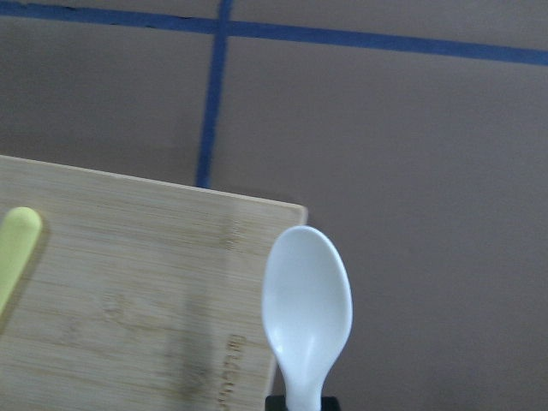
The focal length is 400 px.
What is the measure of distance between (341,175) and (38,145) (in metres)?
0.205

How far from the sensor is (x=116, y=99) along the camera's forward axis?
26.9 cm

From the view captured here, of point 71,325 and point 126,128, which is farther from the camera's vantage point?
point 126,128

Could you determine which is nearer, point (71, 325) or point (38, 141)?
point (71, 325)

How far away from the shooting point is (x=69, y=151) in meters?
0.268

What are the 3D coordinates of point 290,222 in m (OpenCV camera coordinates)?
(0.010, 0.009, 0.250)

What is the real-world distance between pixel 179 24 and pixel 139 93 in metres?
0.054

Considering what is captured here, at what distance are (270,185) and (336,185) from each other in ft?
0.144

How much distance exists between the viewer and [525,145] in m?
0.266

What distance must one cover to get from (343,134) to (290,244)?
0.120 metres

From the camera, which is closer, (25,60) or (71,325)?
(71,325)

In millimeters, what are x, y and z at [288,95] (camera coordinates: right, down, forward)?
(10, -75, 266)

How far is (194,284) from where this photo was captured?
0.816ft

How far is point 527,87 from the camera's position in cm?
26.5

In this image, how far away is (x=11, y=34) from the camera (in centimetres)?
26.9

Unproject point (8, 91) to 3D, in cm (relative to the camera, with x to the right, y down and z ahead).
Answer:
(-18.1, -7.9, 26.9)

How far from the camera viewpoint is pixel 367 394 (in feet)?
0.872

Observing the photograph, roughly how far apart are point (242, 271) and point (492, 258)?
167 millimetres

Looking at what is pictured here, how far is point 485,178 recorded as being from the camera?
266mm

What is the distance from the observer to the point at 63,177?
0.826ft

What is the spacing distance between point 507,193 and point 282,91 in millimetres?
165
